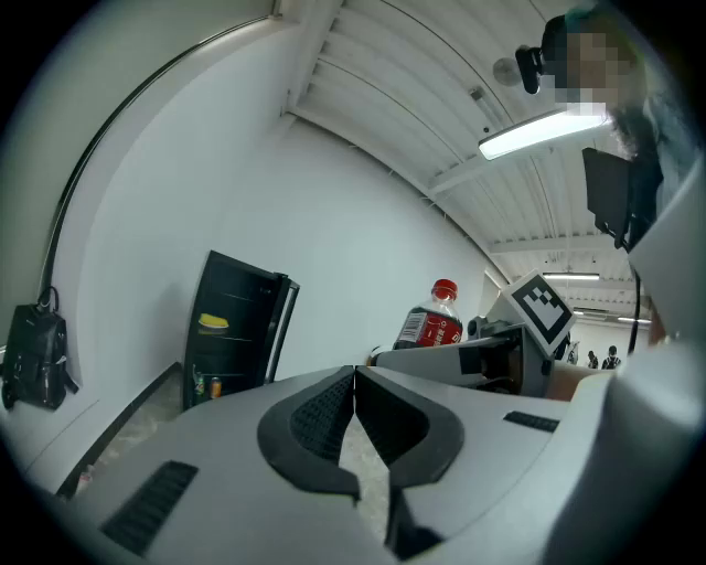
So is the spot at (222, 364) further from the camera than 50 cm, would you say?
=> yes
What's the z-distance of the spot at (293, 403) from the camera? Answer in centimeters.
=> Looks like 6.0 cm.
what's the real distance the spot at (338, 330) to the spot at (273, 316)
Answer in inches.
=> I get 35.2 in.
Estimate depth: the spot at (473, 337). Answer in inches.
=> That's 6.2 in.
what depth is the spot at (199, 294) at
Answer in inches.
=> Approximately 21.7 in.
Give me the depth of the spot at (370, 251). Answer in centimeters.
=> The spot at (370, 251) sits about 175.1 cm away.
